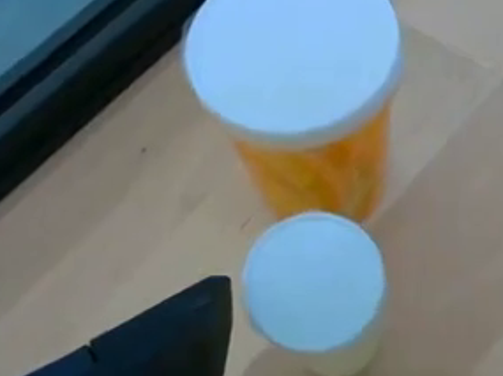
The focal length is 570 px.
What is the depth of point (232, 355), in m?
0.161
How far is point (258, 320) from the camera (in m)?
0.101
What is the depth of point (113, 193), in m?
0.184
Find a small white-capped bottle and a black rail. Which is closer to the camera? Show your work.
Small white-capped bottle: pixel (313, 297), depth: about 10.2 cm
Black rail: pixel (36, 82), depth: about 18.2 cm
Depths: 10.2 < 18.2
Closer: small white-capped bottle
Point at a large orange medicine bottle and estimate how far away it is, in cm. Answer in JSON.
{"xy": [299, 152], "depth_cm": 11.9}
